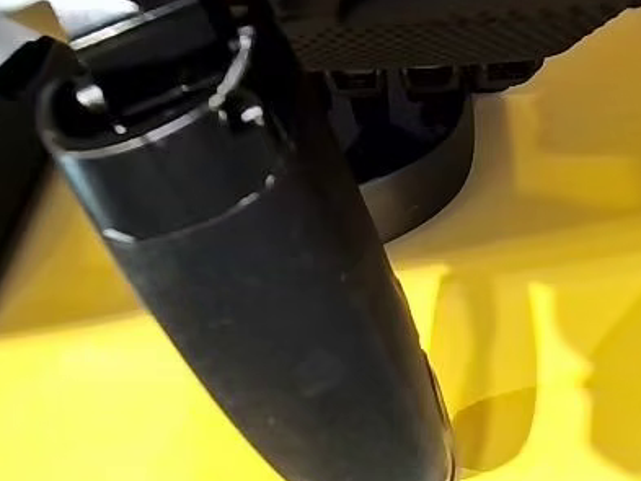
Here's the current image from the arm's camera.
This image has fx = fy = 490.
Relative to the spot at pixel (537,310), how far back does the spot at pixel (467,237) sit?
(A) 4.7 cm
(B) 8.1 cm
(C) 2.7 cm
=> C
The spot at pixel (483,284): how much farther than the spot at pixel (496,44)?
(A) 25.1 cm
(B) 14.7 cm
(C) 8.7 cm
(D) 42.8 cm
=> C
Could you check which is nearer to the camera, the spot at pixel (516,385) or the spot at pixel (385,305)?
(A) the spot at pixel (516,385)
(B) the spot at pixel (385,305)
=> B
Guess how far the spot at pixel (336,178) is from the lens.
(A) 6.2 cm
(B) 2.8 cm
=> A
